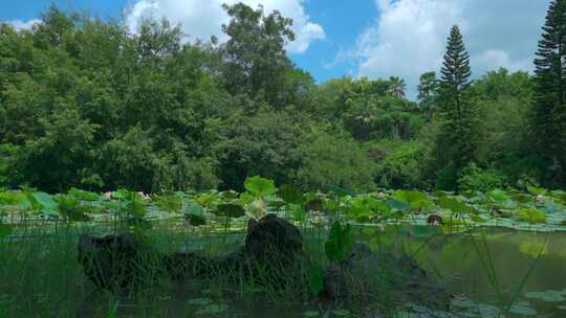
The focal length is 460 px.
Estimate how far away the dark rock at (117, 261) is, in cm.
223.4
